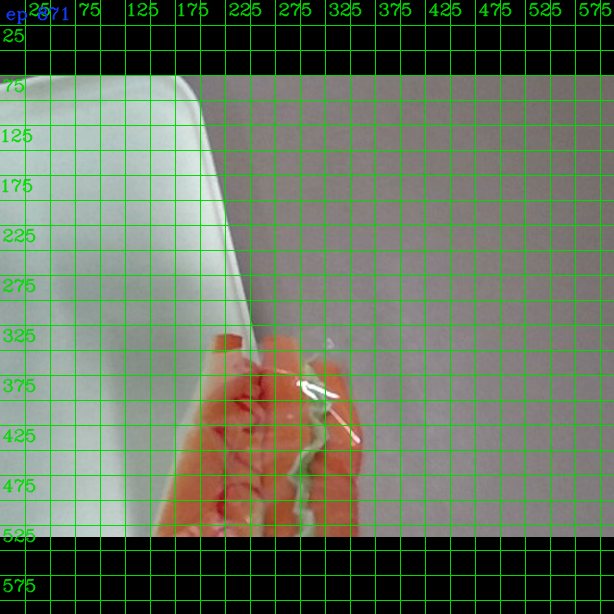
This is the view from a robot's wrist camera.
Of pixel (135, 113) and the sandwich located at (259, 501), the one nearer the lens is the sandwich located at (259, 501).
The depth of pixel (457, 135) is 32 cm.
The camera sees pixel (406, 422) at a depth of 32 cm.
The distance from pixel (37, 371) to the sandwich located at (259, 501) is 22 cm.
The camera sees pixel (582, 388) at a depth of 32 cm.
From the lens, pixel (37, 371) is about 30 cm away.
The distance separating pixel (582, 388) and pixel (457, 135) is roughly 16 cm.
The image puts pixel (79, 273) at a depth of 30 cm.
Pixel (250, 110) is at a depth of 31 cm.
